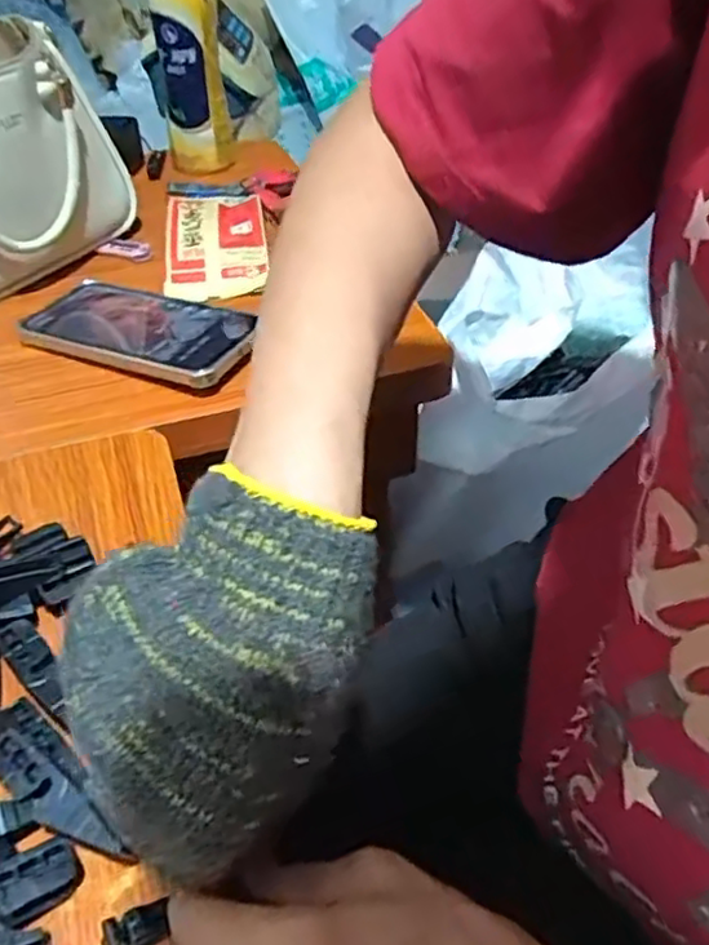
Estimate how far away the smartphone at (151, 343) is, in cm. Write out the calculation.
Edge pixels: (42, 308), (244, 361)
Real size across the view ≈ 14.7 cm
Apparent size = sqrt((244 - 42)^2 + (361 - 308)^2) = 209 px
Focal length ≈ 770 px
Depth = focal length * real size / apparent size = 770 * 14.7 / 209 = 54.2 cm
